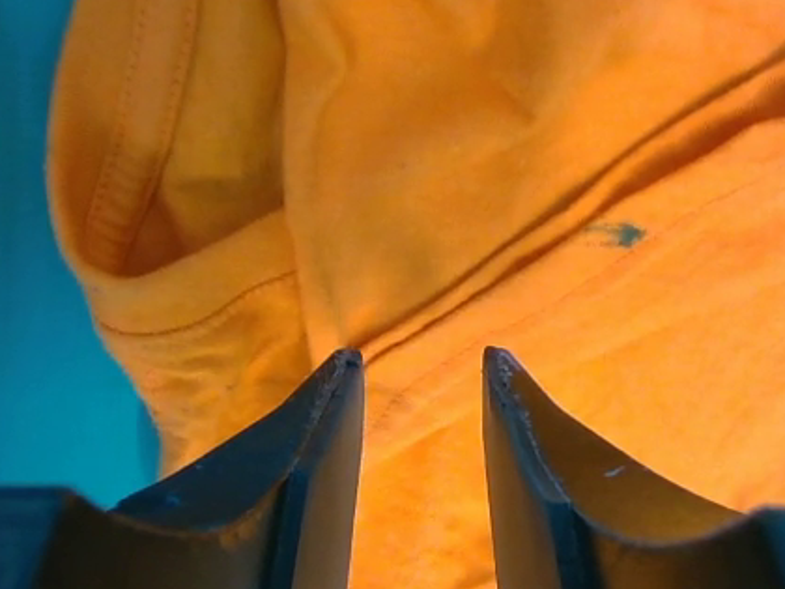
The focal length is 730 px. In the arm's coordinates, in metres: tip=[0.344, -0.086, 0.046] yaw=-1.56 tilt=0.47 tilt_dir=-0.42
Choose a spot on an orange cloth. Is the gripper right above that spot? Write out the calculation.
Orange cloth: pixel (619, 103)
Where the gripper would land: (407, 334)
Gap right in the image ~ 0.047 m
Gap up in the image ~ 0.048 m
Image right, in the arm's axes = (cos(yaw), sin(yaw)) = (cos(-1.56), sin(-1.56)) = (0.011, -1.000)
Image up, in the arm's axes = (-sin(yaw), cos(yaw)) = (1.000, 0.011)
Move = gap right * image right + gap up * image up = 0.047 * (0.011, -1.000) + 0.048 * (1.000, 0.011) = (0.049, -0.046) m
Goal = tip + move = (0.344, -0.086) + (0.049, -0.046) = (0.393, -0.132) m
Length of the move = sqrt(0.049**2 + (-0.046)**2) = 0.067 m
Lined up (within 0.02 m)? 0.067 >= 0.02, so no
